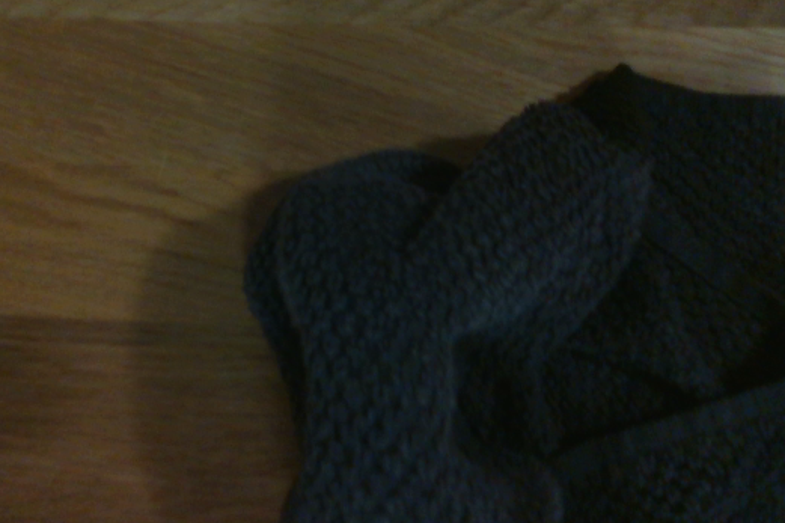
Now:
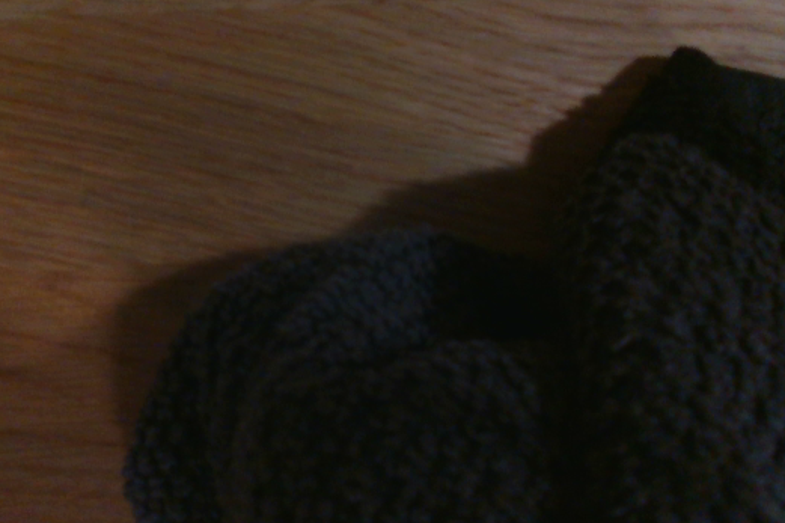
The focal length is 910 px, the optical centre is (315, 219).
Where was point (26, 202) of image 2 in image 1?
[209, 127]
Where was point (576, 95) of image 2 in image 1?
[552, 91]
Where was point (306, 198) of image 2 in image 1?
[372, 139]
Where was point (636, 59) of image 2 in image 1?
[596, 71]
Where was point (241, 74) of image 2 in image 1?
[342, 63]
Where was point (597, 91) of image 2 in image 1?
[567, 89]
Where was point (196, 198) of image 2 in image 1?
[306, 133]
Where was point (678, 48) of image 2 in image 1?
[618, 65]
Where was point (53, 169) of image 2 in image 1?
[226, 110]
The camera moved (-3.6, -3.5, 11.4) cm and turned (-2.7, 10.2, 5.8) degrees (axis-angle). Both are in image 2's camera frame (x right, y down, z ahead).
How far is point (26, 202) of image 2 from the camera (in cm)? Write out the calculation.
In image 1: (209, 127)
Lens distortion: small
Corrected for the turn = (209, 127) rotated by (2.7, -10.2, -5.8) degrees = (27, 99)
Parallax in y = 99 - 202 = -103 px
Pixels from centre = 99 - 219 = -120 px
Depth = (focal length * move down - pixels from centre * move ahead) / parallax = (910 * (-3.5) - (-120) * 11.4) / (-103) = (-3185 - (-1368)) / (-103) = -1817 / (-103) = 17.6 cm
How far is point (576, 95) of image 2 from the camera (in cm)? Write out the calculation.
In image 1: (552, 91)
Lens distortion: small
Corrected for the turn = (552, 91) rotated by (2.7, -10.2, -5.8) degrees = (371, 36)
Parallax in x = 371 - 576 = -205 px
Pixels from centre = 371 - 315 = 56 px
Depth = (focal length * move right - pixels from centre * move ahead) / parallax = (910 * (-3.6) - 56 * 11.4) / (-205) = (-3276 - 638.4) / (-205) = -3914.4 / (-205) = 19.1 cm
